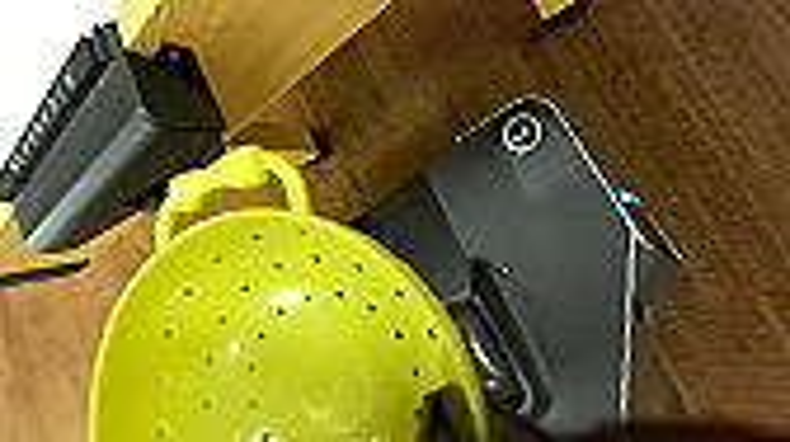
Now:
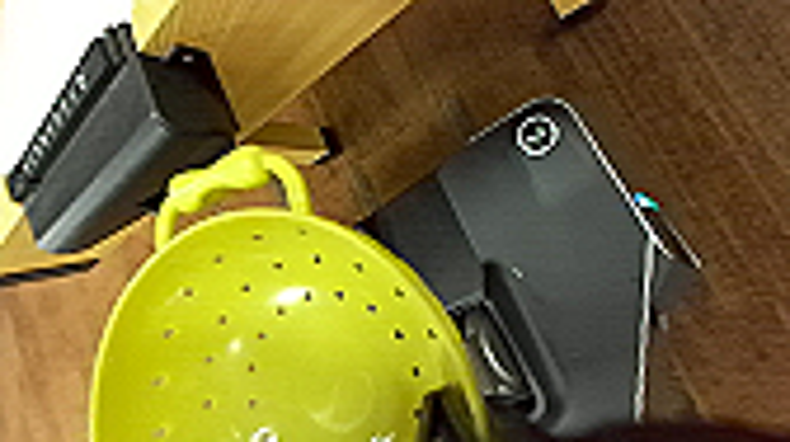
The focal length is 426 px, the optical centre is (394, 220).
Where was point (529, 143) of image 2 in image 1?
[514, 142]
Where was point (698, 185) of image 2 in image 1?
[679, 181]
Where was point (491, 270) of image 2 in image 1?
[478, 266]
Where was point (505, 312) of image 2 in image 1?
[492, 307]
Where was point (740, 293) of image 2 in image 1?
[723, 287]
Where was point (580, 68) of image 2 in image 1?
[565, 68]
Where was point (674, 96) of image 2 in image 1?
[656, 95]
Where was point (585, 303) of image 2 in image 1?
[570, 297]
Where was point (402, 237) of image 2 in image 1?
[392, 236]
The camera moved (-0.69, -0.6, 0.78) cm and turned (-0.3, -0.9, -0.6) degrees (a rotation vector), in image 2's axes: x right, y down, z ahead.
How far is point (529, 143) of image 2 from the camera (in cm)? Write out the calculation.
Match in image 1: (514, 142)
Lens distortion: small
Corrected for the turn = (514, 142) rotated by (0.3, 0.9, 0.6) degrees = (522, 141)
Parallax in x = 522 − 529 = -7 px, too small to triangulate
Estimated depth ≈ 61.0 cm
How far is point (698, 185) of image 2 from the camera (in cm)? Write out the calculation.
Match in image 1: (679, 181)
Lens distortion: small
Corrected for the turn = (679, 181) rotated by (0.3, 0.9, 0.6) degrees = (689, 181)
Parallax in x = 689 − 698 = -9 px, too small to triangulate
Estimated depth ≈ 74.4 cm
